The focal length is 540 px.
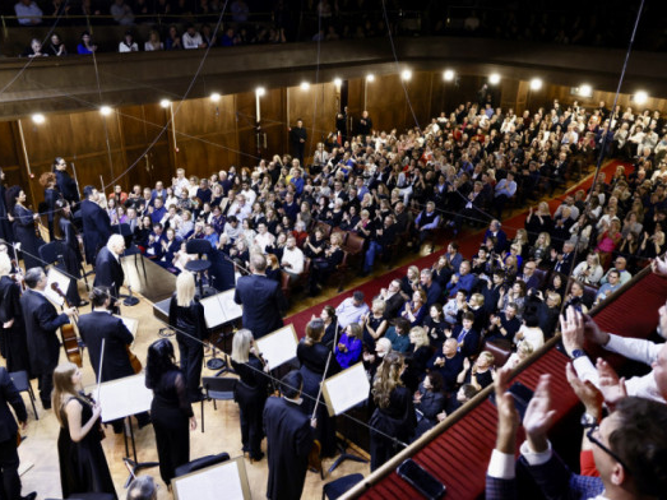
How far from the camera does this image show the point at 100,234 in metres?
8.55

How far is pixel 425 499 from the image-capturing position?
6.08ft

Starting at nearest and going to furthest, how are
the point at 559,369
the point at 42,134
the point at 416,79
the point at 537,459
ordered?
the point at 537,459 < the point at 559,369 < the point at 42,134 < the point at 416,79

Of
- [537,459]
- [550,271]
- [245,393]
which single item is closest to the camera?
[537,459]

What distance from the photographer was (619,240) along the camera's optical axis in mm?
8401

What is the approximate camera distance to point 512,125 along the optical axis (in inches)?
633

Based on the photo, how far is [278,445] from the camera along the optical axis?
160 inches

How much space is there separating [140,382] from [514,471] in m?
3.34

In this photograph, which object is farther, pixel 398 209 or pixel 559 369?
pixel 398 209

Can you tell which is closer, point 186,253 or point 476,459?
point 476,459

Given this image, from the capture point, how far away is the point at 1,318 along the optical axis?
5622 mm

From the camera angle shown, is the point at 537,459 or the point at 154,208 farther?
the point at 154,208

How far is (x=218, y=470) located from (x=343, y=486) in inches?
42.4

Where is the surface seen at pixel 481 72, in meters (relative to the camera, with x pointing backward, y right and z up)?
(-15.39, 4.20, 5.05)

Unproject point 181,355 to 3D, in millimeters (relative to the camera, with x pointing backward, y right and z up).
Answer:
(-5685, -1585, -1099)

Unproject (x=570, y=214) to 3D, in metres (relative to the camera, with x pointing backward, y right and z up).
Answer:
(-9.40, 4.13, 0.61)

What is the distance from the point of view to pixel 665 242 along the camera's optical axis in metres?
8.53

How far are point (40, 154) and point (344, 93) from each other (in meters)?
9.22

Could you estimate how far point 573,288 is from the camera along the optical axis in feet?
21.0

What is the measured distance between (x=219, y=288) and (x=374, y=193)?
3.90 metres

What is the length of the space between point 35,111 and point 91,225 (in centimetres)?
281

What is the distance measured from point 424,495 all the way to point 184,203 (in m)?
9.18

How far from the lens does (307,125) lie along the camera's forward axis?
17242 mm
